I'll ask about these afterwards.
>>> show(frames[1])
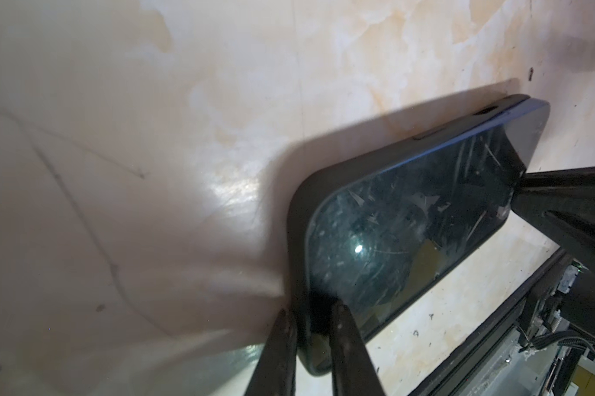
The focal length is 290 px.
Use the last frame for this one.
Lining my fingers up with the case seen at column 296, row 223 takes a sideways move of 0.3 centimetres to the left.
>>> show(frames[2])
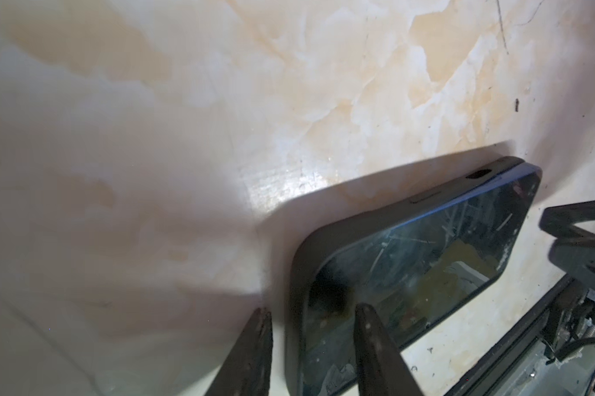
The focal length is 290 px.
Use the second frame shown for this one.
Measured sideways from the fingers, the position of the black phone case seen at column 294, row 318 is 0.4 centimetres to the left.
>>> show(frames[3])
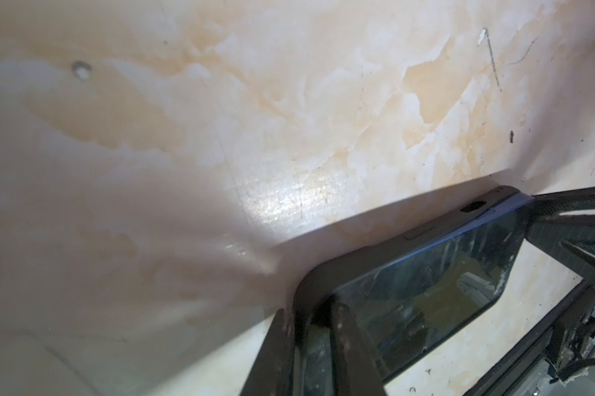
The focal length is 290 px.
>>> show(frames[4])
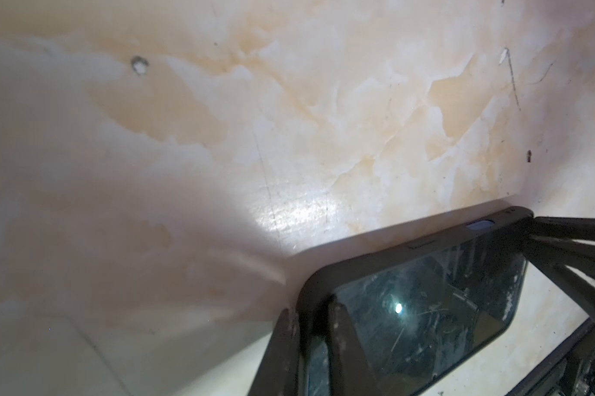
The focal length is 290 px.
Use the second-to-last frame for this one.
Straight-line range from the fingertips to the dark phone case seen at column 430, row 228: 6.6 centimetres.
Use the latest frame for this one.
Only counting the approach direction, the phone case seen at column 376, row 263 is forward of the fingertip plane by 1.8 centimetres.
